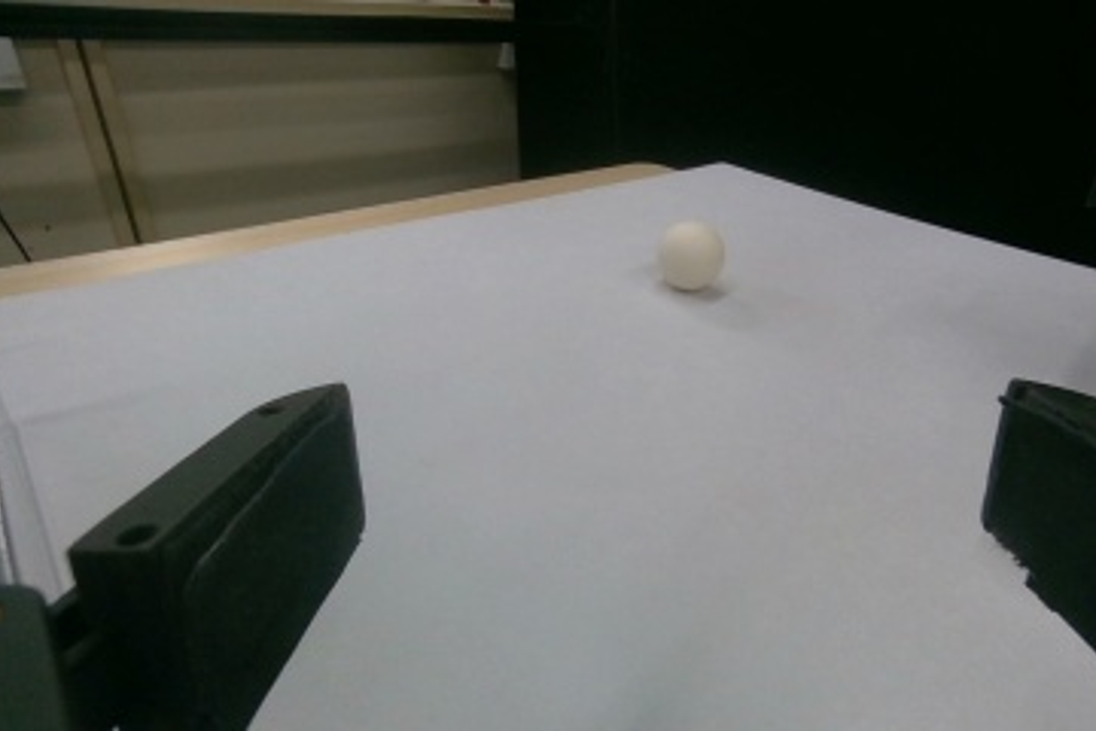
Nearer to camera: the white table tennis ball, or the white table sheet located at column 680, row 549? white table sheet
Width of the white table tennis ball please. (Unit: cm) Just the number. 4
